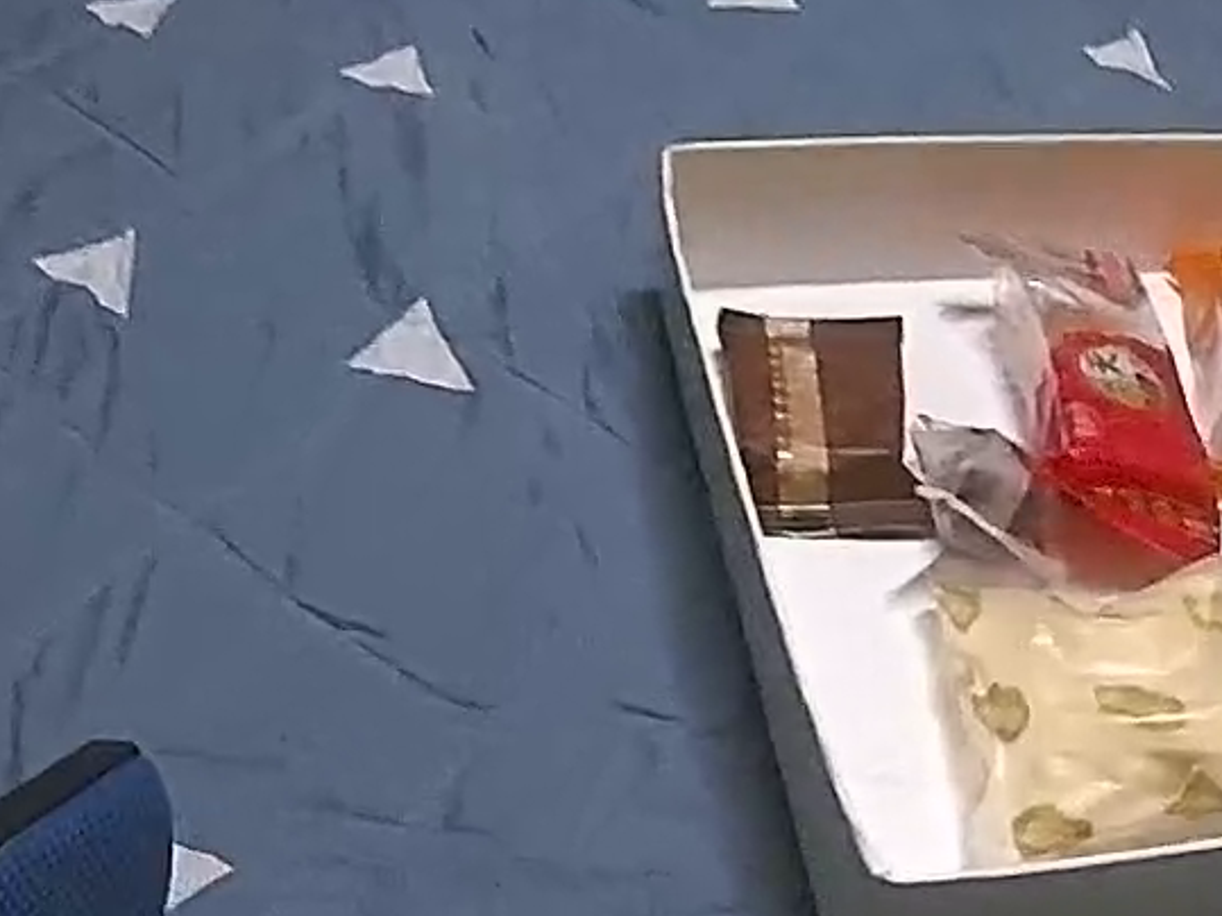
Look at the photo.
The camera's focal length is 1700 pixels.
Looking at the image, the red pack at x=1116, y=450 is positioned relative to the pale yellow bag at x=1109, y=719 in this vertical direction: up.
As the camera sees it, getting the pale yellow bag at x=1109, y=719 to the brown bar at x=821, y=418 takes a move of 6 centimetres to the left, 7 centimetres up and 10 centimetres forward.
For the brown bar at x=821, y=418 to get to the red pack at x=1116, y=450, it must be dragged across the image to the right.
